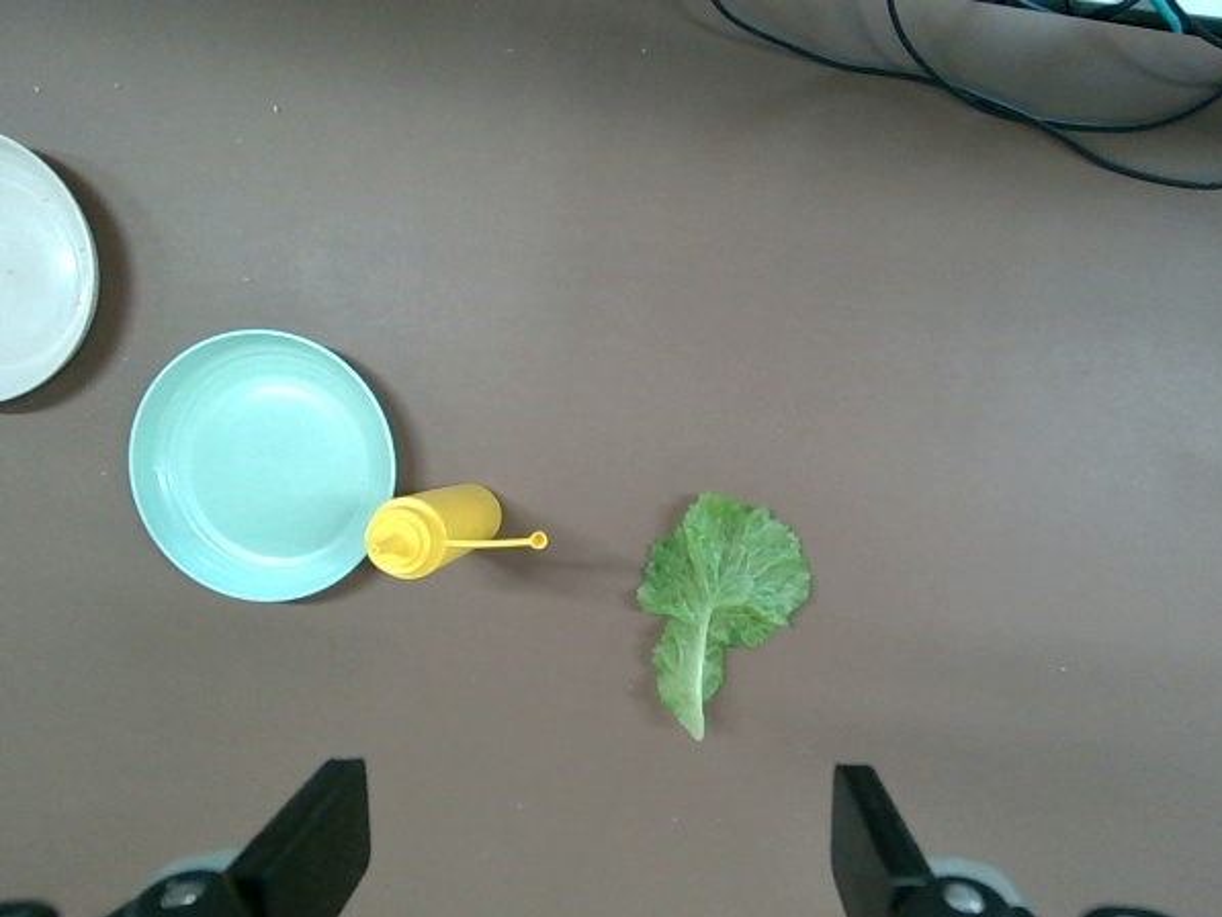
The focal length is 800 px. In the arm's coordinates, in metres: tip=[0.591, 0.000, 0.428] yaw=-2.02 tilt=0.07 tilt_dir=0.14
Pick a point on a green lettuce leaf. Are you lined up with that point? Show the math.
Green lettuce leaf: at (729, 572)
Where the gripper would land: (664, 543)
Error right in the picture ≈ 0.048 m
Error up in the picture ≈ -0.020 m
Picture right, in the arm's axes = (cos(yaw), sin(yaw)) = (cos(-2.02), sin(-2.02)) = (-0.434, -0.901)
Picture up, in the arm's axes = (-sin(yaw), cos(yaw)) = (0.901, -0.434)
Move = error right × picture right + error up × picture up = 0.048 × (-0.434, -0.901) + (-0.020) × (0.901, -0.434) = (-0.039, -0.035) m
New position = tip + move = (0.591, 0.000) + (-0.039, -0.035) = (0.552, -0.035) m
Length of the move = √((-0.039)² + (-0.035)²) = 0.052 m
Lined up (within 0.02 m)? 0.052 ≥ 0.02, so no
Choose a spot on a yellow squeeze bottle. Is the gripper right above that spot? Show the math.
Yellow squeeze bottle: at (424, 531)
Where the gripper would land: (664, 543)
Error right in the picture ≈ -0.131 m
Error up in the picture ≈ 0.025 m
Picture right, in the arm's axes = (cos(yaw), sin(yaw)) = (cos(-2.02), sin(-2.02)) = (-0.434, -0.901)
Picture up, in the arm's axes = (-sin(yaw), cos(yaw)) = (0.901, -0.434)
Move = error right × picture right + error up × picture up = -0.131 × (-0.434, -0.901) + 0.025 × (0.901, -0.434) = (0.079, 0.107) m
New position = tip + move = (0.591, 0.000) + (0.079, 0.107) = (0.670, 0.107) m
Length of the move = √(0.079² + 0.107²) = 0.133 m
Lined up (within 0.02 m)? 0.133 ≥ 0.02, so no
